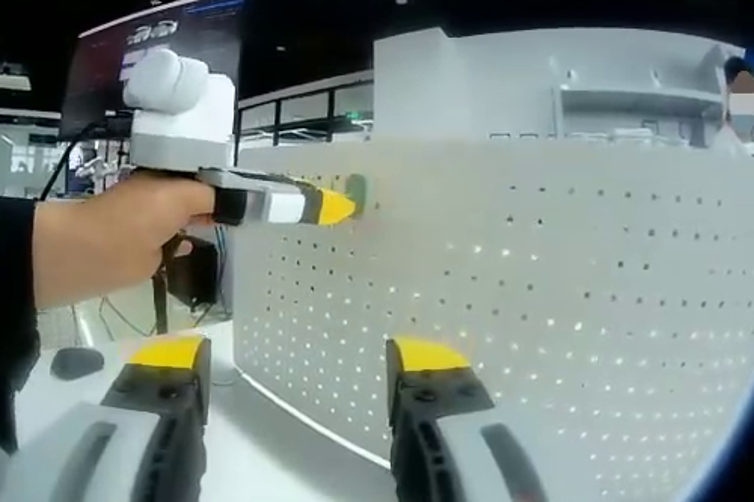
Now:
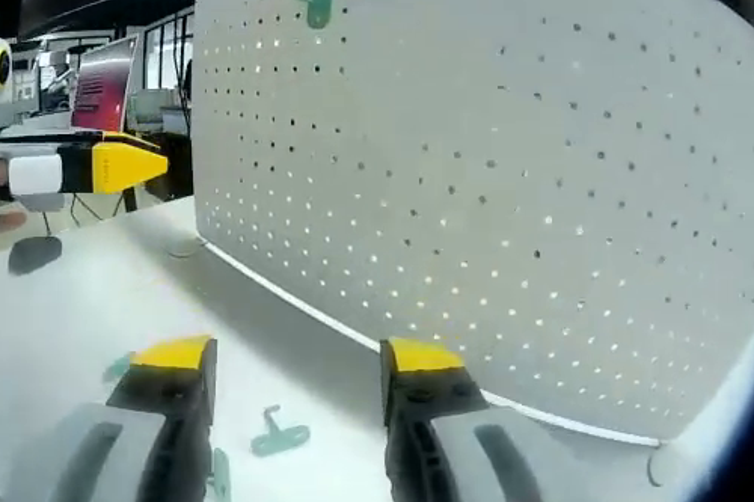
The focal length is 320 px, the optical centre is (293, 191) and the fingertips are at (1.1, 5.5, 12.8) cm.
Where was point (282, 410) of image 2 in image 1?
out of view
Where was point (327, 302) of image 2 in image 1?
[356, 424]
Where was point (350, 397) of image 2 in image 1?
out of view
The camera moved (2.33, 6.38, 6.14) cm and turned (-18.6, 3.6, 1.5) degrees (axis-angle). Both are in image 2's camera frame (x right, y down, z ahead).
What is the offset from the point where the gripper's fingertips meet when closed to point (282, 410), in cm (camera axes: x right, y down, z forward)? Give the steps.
In image 1: out of view, so can't triangulate
Depth by eye ≈ 21.7 cm
Right of the camera ≈ -0.9 cm
Down from the camera ≈ 18.0 cm
Offset = (right, down, depth) - fingertips = (-0.9, 18.0, 21.7) - (1.1, 5.5, 12.8) = (-2.0, 12.5, 8.9) cm
Between the fingers? no
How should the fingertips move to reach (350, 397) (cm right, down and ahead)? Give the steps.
In image 1: out of view, so can't triangulate
Depth by eye ≈ 23.0 cm
Right of the camera ≈ 4.9 cm
Down from the camera ≈ 17.7 cm
Offset = (right, down, depth) - fingertips = (4.9, 17.7, 23.0) - (1.1, 5.5, 12.8) = (3.8, 12.2, 10.2) cm
Between the fingers? no
